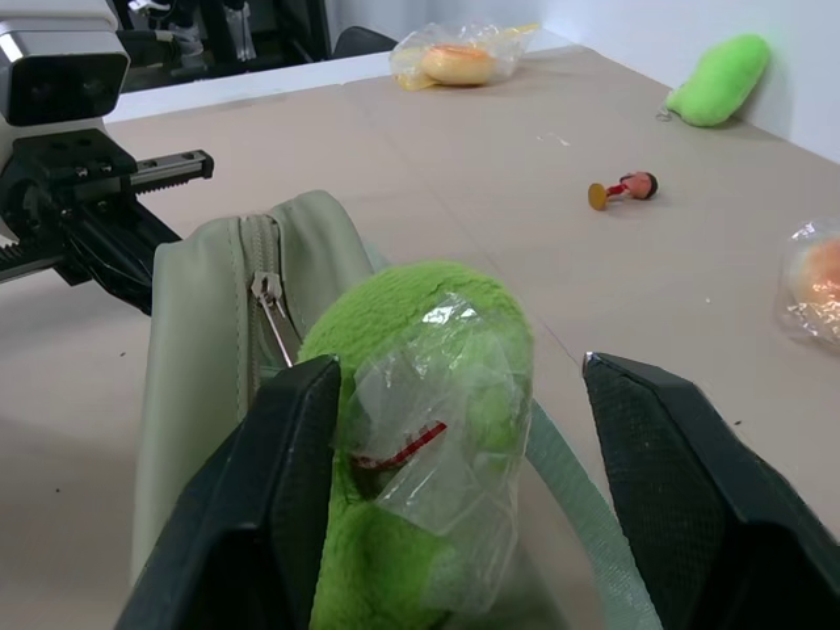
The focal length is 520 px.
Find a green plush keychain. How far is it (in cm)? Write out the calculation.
Location: (727, 72)
Opposite edges: (699, 61), (745, 99)
Apparent size = sqrt((745 - 699)**2 + (99 - 61)**2) = 60 px
Real size ~ 6.4 cm
Depth = focal length * real size / apparent size = 520 * 6.4 / 60 = 55.5 cm
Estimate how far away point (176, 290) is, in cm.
13.8
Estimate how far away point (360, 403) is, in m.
0.101
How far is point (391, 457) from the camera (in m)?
0.097
